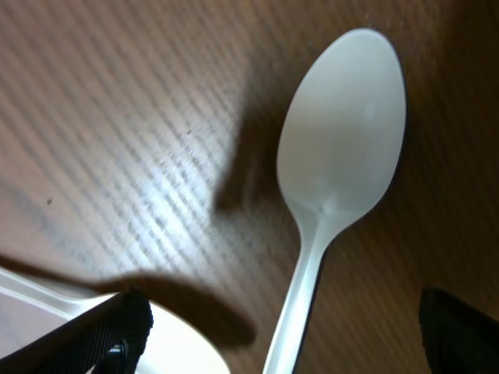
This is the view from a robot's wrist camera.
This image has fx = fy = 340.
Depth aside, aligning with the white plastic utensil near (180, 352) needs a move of 38 mm left and 43 mm down.
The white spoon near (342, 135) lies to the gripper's right.
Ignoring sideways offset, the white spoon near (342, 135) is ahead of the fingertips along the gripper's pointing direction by 33 mm.
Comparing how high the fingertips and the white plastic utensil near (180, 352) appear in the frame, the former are higher.
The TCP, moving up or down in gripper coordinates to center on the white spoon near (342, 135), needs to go 40 mm up.
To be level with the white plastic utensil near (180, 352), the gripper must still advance 18 mm.
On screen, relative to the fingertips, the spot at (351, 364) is lower.
